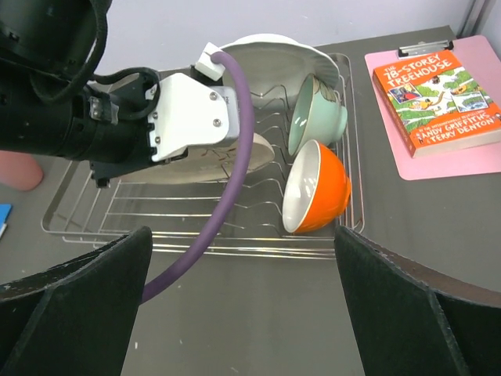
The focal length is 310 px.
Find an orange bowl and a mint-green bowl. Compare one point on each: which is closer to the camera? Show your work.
Orange bowl: pixel (317, 189), depth ≈ 32.6 cm
Mint-green bowl: pixel (317, 113), depth ≈ 39.1 cm
Depths: 32.6 < 39.1
Closer to the camera: orange bowl
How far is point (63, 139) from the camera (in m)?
0.20
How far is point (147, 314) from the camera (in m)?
0.42
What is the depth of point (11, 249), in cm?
52.1
